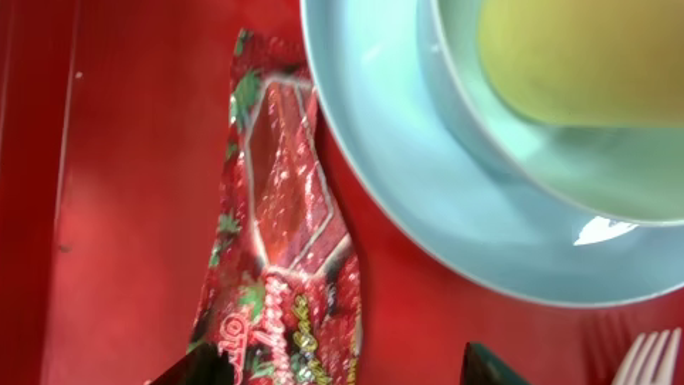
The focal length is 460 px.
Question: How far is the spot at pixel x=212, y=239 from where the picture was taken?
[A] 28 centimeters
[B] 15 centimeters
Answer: [B]

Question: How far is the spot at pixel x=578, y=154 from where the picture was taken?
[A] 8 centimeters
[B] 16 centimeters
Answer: [B]

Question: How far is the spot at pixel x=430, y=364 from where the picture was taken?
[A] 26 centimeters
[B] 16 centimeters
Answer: [B]

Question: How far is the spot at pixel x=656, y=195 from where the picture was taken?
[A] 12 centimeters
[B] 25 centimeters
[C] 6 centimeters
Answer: [A]

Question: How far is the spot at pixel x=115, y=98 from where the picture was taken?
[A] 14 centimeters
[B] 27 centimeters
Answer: [A]

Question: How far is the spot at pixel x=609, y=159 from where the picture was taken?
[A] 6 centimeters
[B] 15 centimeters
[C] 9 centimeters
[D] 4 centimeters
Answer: [B]

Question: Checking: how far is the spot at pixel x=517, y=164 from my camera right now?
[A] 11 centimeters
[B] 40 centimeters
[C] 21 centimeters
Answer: [A]

